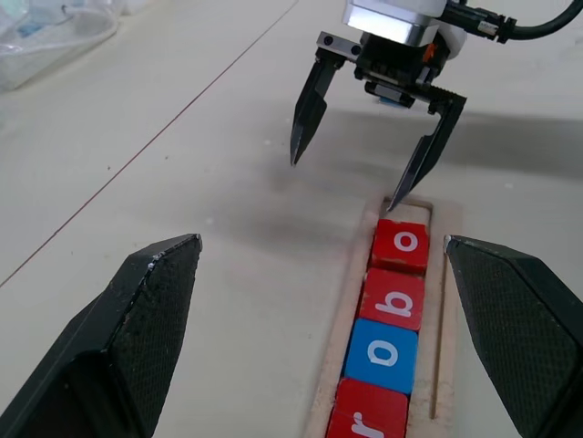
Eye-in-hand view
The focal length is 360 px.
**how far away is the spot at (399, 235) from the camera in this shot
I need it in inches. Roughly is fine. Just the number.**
8

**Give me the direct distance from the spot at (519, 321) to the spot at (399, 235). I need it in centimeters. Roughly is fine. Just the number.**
15

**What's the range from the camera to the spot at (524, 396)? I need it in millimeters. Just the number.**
69

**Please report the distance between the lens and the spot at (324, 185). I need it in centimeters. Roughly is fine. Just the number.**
26

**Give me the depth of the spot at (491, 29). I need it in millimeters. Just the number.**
179

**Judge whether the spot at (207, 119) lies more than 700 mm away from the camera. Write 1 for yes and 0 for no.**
0

